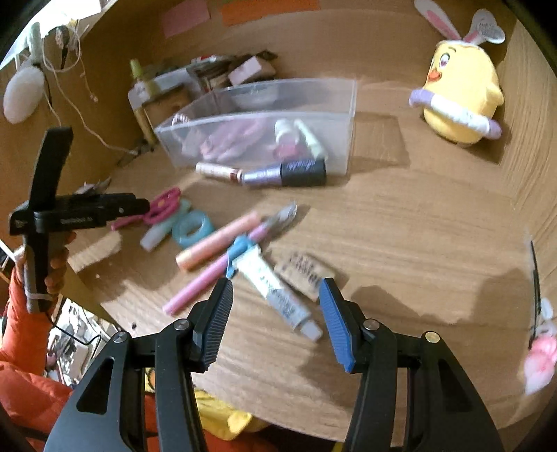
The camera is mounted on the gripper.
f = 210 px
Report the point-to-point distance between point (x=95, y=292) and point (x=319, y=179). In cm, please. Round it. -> 28 centimetres
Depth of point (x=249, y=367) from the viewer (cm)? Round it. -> 12 centimetres
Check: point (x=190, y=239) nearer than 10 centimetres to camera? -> No
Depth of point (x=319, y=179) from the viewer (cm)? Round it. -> 20 centimetres
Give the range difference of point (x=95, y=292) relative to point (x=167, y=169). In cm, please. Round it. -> -14 centimetres
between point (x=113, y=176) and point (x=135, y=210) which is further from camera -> Point (x=113, y=176)
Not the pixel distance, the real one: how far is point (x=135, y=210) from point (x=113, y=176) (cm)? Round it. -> 30 centimetres
